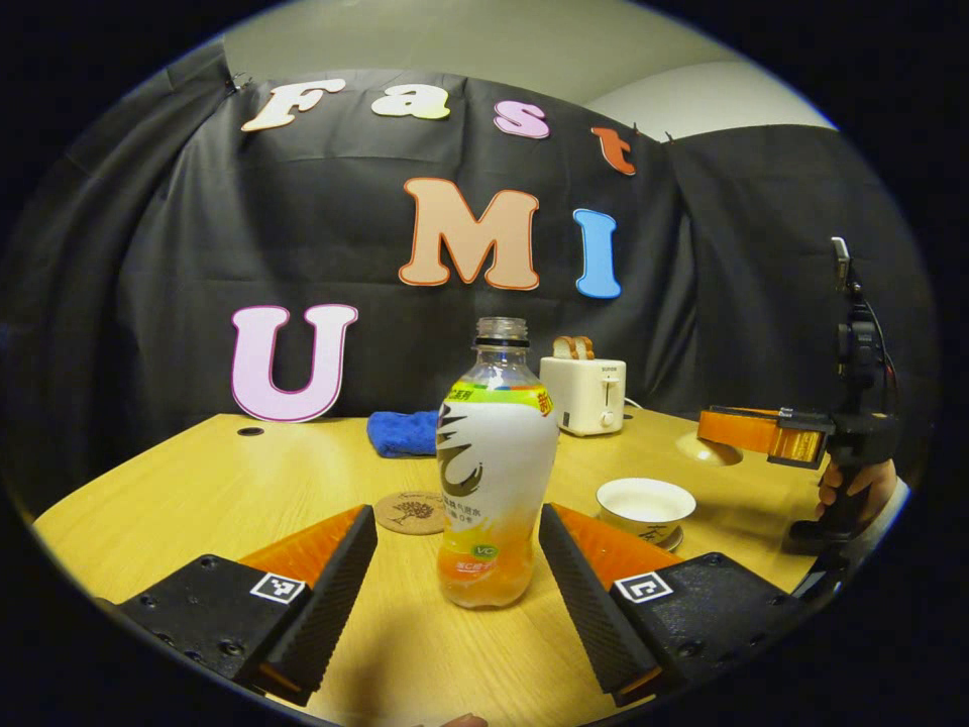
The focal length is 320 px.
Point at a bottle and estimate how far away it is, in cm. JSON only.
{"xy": [496, 475], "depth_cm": 14.7}
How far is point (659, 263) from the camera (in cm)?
75.7
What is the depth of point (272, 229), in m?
0.58
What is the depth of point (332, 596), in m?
0.08
